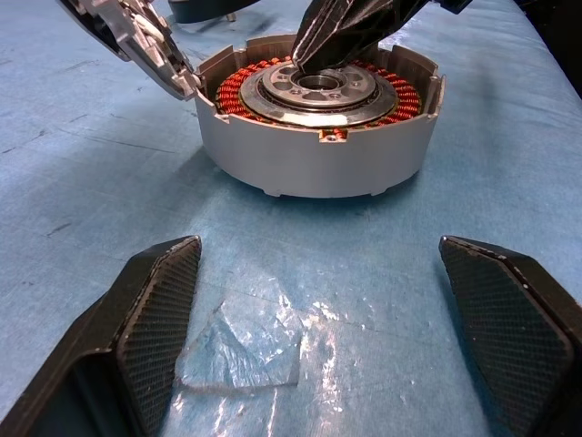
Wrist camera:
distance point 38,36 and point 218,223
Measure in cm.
The vector from point 38,36 to point 218,223 has a length of 23.1 cm.
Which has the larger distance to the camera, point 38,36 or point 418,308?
In terms of distance to the camera, between point 38,36 and point 418,308 the larger belongs to point 38,36.
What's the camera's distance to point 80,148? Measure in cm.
Along the camera's viewing axis, point 80,148 is 14.9 cm out.
